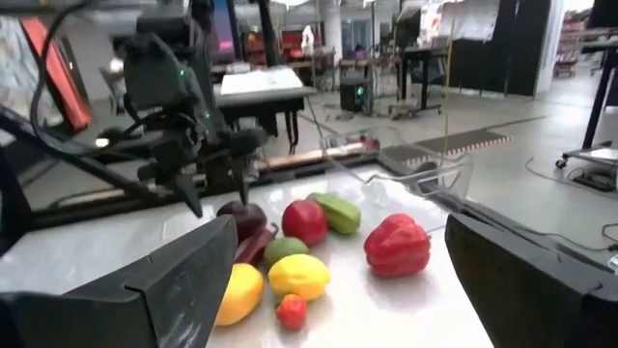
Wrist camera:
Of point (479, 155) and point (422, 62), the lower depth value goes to point (479, 155).
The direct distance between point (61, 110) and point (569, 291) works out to 4.62 m.
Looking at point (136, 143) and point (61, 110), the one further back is point (61, 110).
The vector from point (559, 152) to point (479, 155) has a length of 0.79 m.
